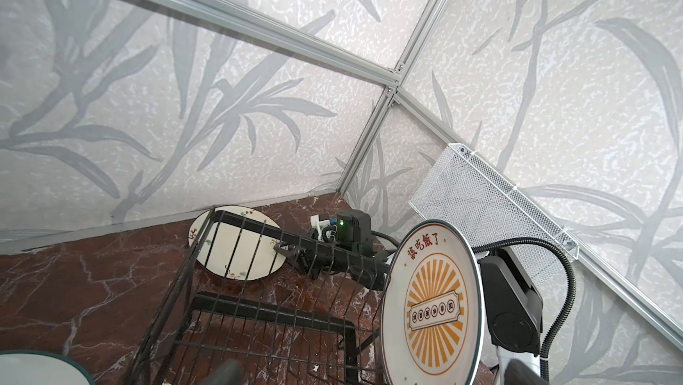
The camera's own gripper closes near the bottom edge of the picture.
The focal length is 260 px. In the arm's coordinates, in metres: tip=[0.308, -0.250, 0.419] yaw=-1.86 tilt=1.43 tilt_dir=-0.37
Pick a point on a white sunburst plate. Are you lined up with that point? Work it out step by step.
White sunburst plate: at (433, 305)
Going straight down, the gripper lands: below the picture
Offset right in the picture ≈ 0.134 m
Offset up in the picture ≈ 0.145 m
Picture right, in the arm's axes = (cos(yaw), sin(yaw)) = (cos(-1.86), sin(-1.86)) = (-0.285, -0.958)
Picture up, in the arm's axes = (-sin(yaw), cos(yaw)) = (0.958, -0.285)
Move = offset right · picture right + offset up · picture up = 0.134 · (-0.285, -0.958) + 0.145 · (0.958, -0.285) = (0.101, -0.170) m
Goal = tip + move = (0.308, -0.250) + (0.101, -0.170) = (0.409, -0.420) m
Length of the move = √(0.101² + (-0.170)²) = 0.198 m
Lined up (within 0.02 m)? 0.198 ≥ 0.02, so no
